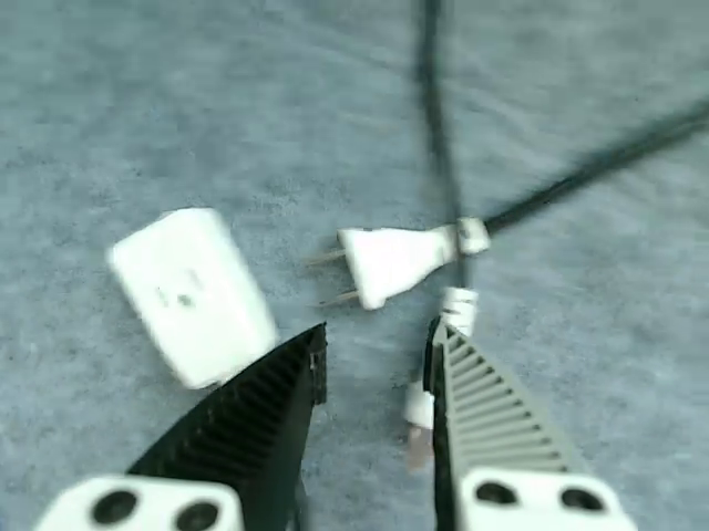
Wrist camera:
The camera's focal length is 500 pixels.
### At what distance from the camera does the white plastic socket block seen at <192, 297> appear?
Roughly 13.3 centimetres

### What's the camera depth reading for pixel <507, 268>?
Roughly 13.7 centimetres

### Length of the straight line joining the white plastic socket block seen at <192, 297> and pixel <167, 243>?
Roughly 1.5 centimetres

### Determine whether pixel <91, 173> is located at a distance greater than 9 centimetres from the camera. Reply YES or NO.
YES

### From the viewpoint of this shot, is pixel <192, 121> under 7 centimetres away? Reply YES or NO.
NO

### Which is farther from the spot the photo was taken from, pixel <509, 469> or pixel <253, 333>?
Pixel <253, 333>

### dist pixel <91, 173> to pixel <146, 157>?
Roughly 1.8 centimetres

